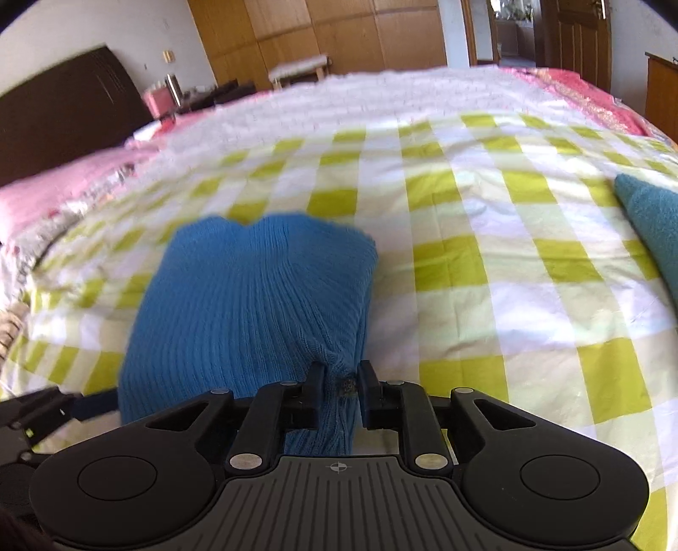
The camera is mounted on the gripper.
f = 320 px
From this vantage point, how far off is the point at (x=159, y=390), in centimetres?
Looks like 16.5 cm.
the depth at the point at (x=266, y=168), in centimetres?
It's 44.7 cm away.
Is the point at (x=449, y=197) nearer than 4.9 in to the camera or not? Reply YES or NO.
NO
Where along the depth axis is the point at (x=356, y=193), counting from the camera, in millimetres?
Close to 342 mm.
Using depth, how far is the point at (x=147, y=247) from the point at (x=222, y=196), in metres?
Around 0.132 m, point to point.
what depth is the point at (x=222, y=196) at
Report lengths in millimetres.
The depth is 422 mm.
